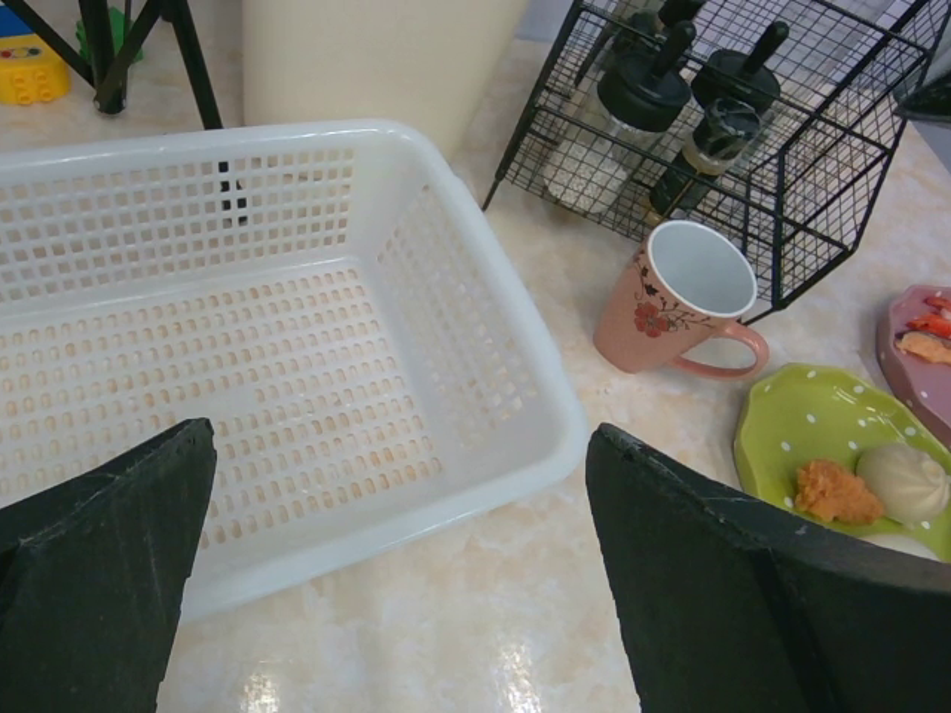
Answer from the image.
Suppose another picture is butted against this photo's left edge. Is the round black knobbed lid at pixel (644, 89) nearer that shared border than the opposite edge?
=> no
A graduated filter darkens the photo progressively toward its bottom edge. Which of the round black knobbed lid or the pink mug gets darkened more?
=> the pink mug
